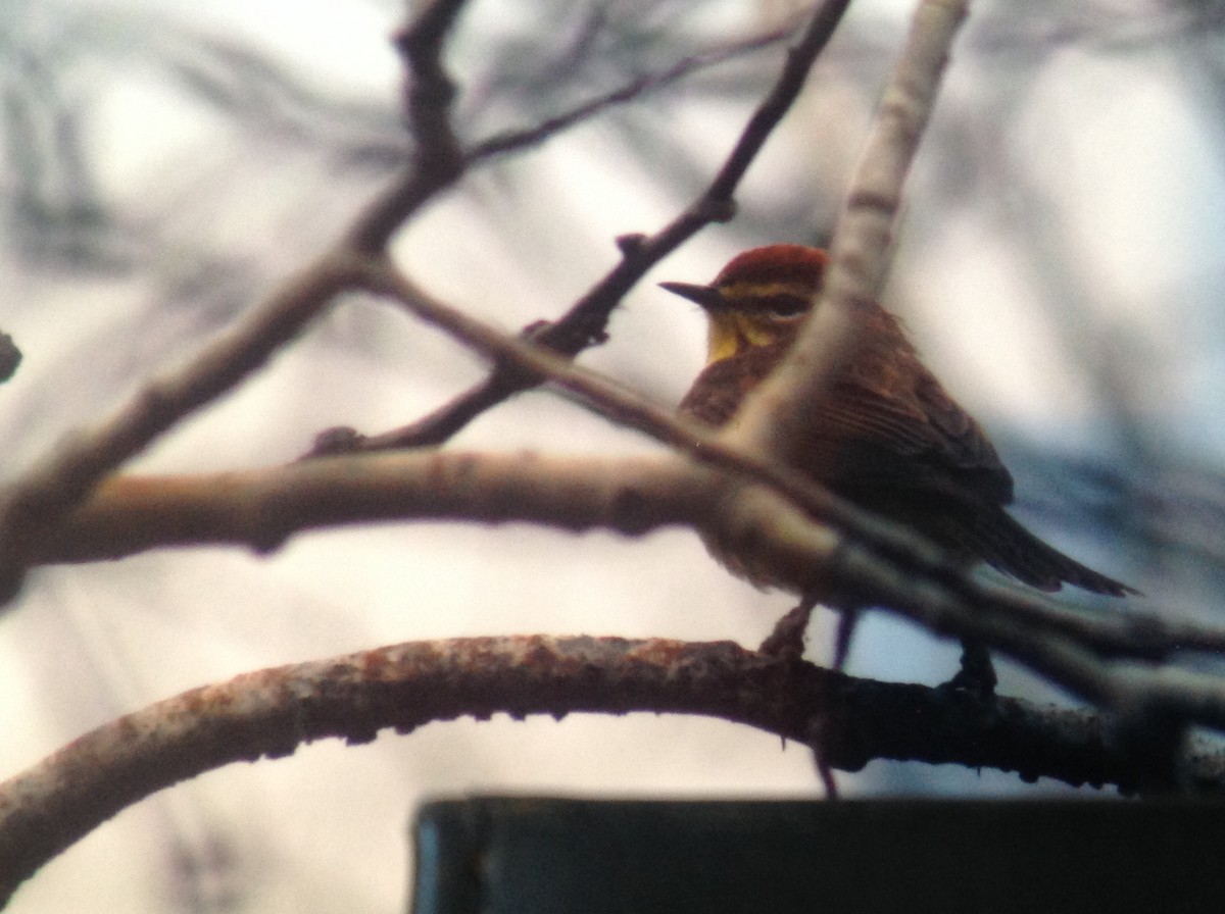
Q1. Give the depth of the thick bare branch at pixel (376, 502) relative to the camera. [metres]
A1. 0.452 metres

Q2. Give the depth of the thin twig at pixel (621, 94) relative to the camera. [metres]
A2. 0.525 metres

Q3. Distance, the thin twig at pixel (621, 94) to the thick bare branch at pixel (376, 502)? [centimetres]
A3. 13.2 centimetres

